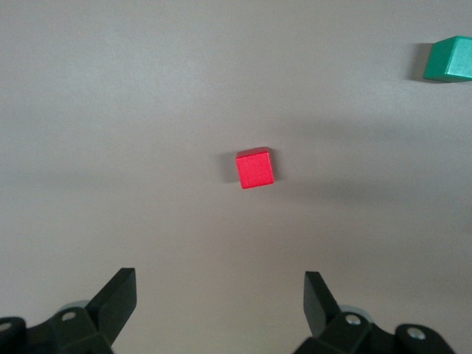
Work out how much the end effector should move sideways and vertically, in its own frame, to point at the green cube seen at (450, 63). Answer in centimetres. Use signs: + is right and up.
+29.3, +19.9

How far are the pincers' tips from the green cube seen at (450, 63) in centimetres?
42.4

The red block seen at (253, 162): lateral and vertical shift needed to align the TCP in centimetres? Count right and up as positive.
+3.2, +6.5

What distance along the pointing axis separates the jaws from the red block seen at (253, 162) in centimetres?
26.6

